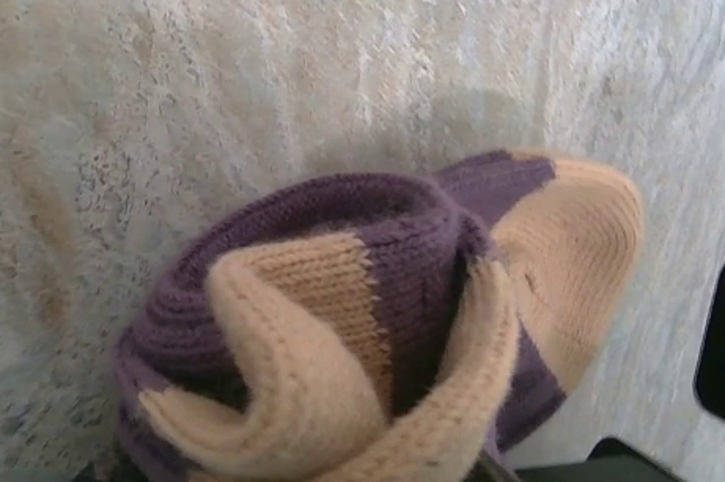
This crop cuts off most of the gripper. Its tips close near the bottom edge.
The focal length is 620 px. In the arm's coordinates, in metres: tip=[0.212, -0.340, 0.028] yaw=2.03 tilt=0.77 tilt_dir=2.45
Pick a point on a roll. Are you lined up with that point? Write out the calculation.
Roll: at (331, 390)
Spot straight below the gripper: (289, 462)
Error right in the picture ~ -0.009 m (as if seen from straight overhead; perspective puts the point's pixel right of the landing spot)
Error up in the picture ~ 0.021 m
Picture right, in the arm's axes = (cos(yaw), sin(yaw)) = (cos(2.03), sin(2.03)) = (-0.443, 0.896)
Picture up, in the arm's axes = (-sin(yaw), cos(yaw)) = (-0.896, -0.443)
Move = error right * picture right + error up * picture up = -0.009 * (-0.443, 0.896) + 0.021 * (-0.896, -0.443) = (-0.015, -0.017) m
Target = tip + move = (0.212, -0.340) + (-0.015, -0.017) = (0.197, -0.357) m
Distance to move = sqrt((-0.015)**2 + (-0.017)**2) = 0.023 m
Lined up (within 0.02 m)? 0.023 >= 0.02, so no
